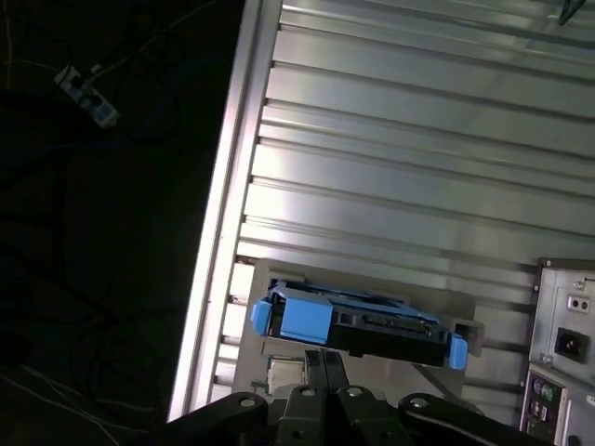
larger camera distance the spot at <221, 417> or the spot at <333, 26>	The spot at <333, 26>.
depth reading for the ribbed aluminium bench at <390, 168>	36.8 centimeters.
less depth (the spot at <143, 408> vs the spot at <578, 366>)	The spot at <578, 366>.
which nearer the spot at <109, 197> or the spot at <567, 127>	The spot at <567, 127>.
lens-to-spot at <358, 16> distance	37.5 centimeters.
